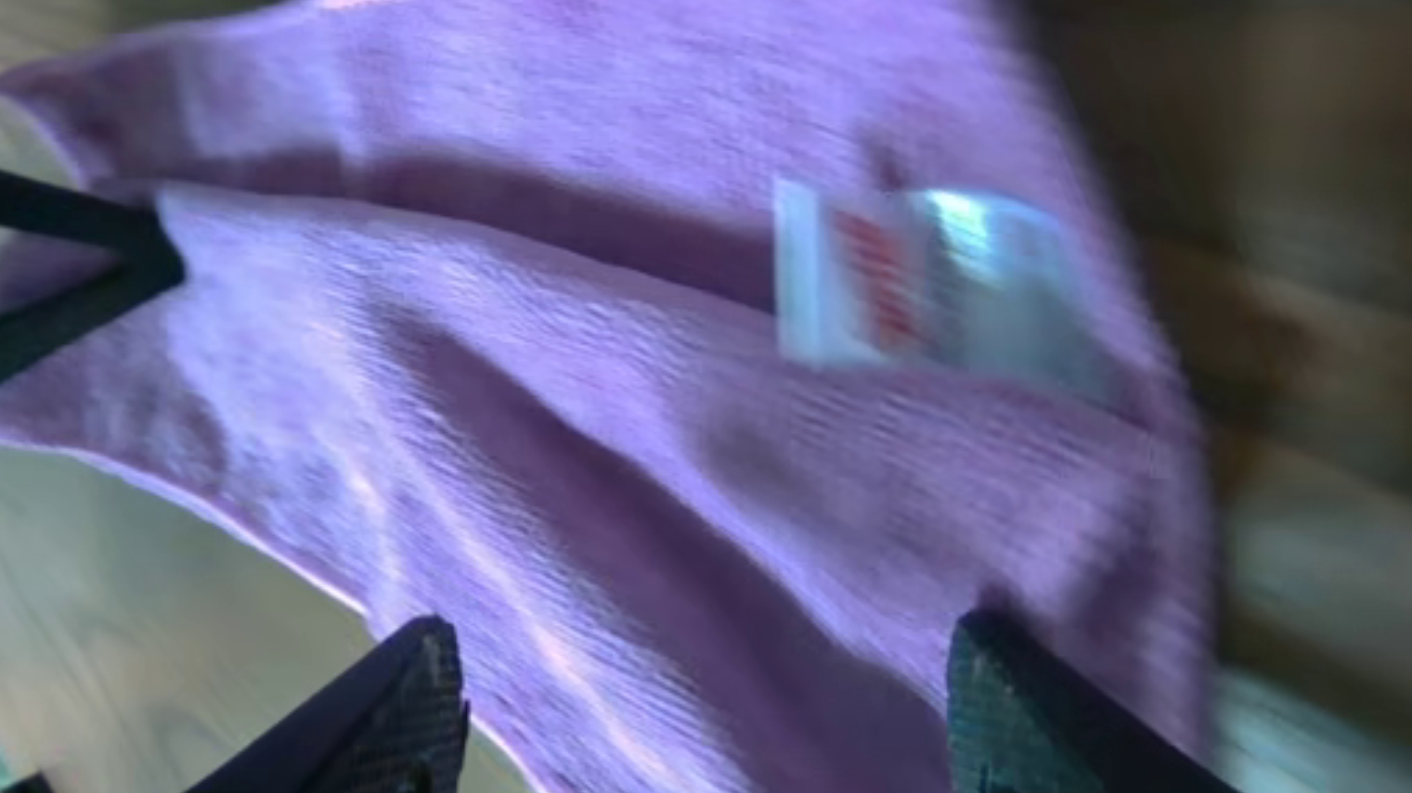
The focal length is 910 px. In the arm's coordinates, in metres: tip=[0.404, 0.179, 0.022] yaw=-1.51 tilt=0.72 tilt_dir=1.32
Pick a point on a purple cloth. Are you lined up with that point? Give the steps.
Purple cloth: at (458, 388)
Where the gripper would land, going straight down: (835, 587)
Error right in the picture ≈ -0.070 m
Error up in the picture ≈ 0.015 m
Picture right, in the arm's axes = (cos(yaw), sin(yaw)) = (cos(-1.51), sin(-1.51)) = (0.061, -0.998)
Picture up, in the arm's axes = (-sin(yaw), cos(yaw)) = (0.998, 0.061)
Move = error right × picture right + error up × picture up = -0.070 × (0.061, -0.998) + 0.015 × (0.998, 0.061) = (0.011, 0.071) m
New position = tip + move = (0.404, 0.179) + (0.011, 0.071) = (0.415, 0.250) m
Distance to move = √(0.011² + 0.071²) = 0.072 m
Lined up (within 0.02 m)? 0.072 ≥ 0.02, so no
